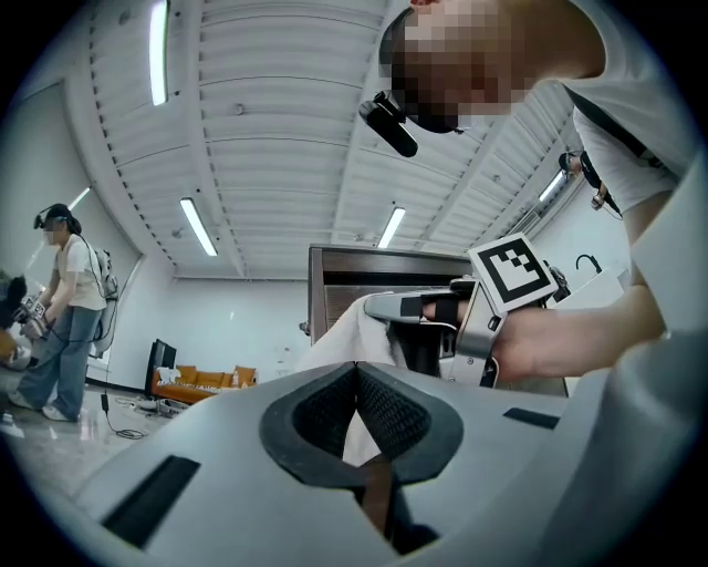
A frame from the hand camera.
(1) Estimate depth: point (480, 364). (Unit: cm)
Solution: Estimated at 10.9 centimetres.
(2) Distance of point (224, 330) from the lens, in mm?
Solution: Depth: 2879 millimetres.
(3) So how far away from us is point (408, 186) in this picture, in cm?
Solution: The camera is 249.6 centimetres from point (408, 186).
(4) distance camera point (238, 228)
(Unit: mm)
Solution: About 2636 millimetres from the camera.
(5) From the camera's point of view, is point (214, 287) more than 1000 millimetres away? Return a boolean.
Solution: true
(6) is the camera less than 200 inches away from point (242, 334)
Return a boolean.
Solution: true
